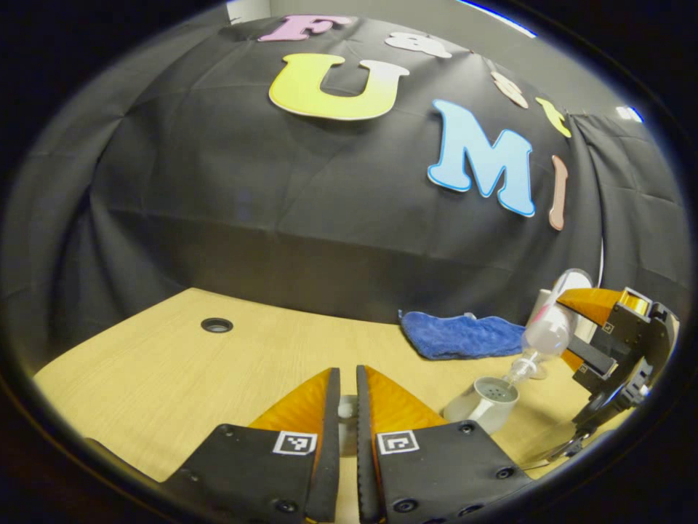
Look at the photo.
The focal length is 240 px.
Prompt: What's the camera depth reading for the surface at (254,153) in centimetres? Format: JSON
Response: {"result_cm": 42.8}

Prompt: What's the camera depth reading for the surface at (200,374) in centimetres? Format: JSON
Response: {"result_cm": 21.4}

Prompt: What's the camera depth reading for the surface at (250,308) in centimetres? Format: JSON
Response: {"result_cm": 47.6}

